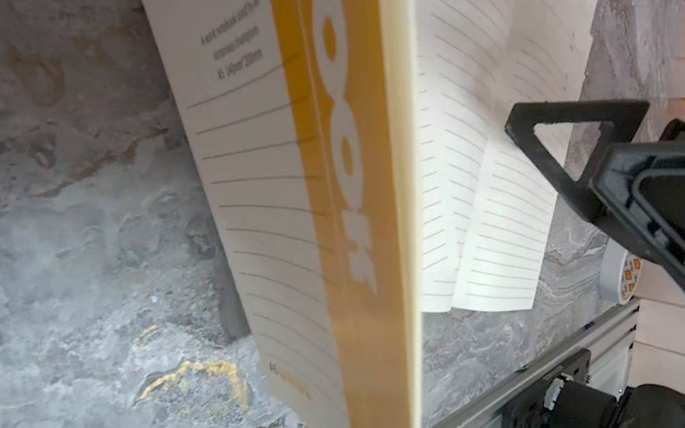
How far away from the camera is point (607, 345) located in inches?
23.13

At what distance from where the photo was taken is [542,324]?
437mm

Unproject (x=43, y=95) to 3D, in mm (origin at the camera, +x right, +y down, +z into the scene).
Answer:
(-89, -32, 166)

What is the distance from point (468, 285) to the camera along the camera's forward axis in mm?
336

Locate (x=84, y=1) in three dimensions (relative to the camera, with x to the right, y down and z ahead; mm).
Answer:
(-78, -60, 170)

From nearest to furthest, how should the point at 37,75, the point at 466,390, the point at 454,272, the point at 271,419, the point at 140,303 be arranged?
the point at 37,75
the point at 140,303
the point at 271,419
the point at 454,272
the point at 466,390

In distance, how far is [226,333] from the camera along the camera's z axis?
0.700 ft

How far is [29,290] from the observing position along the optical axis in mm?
167

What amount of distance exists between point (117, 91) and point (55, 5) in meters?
0.03

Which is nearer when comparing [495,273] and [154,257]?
[154,257]

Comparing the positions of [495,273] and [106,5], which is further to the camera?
[495,273]

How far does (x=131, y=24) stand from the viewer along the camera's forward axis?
179 mm

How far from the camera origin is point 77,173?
17.3 centimetres

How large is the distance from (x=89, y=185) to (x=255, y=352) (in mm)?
94

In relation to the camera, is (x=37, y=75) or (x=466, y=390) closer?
(x=37, y=75)

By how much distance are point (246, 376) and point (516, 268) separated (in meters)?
0.25

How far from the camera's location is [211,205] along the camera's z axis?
7.36 inches

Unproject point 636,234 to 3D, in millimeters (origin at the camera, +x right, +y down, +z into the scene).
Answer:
(108, 7, 161)

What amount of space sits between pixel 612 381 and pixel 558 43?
48.8 cm

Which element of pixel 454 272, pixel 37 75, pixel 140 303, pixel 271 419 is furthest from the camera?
pixel 454 272

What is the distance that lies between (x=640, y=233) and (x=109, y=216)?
0.618 feet

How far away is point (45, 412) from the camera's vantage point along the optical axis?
6.77 inches

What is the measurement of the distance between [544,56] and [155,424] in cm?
34.2
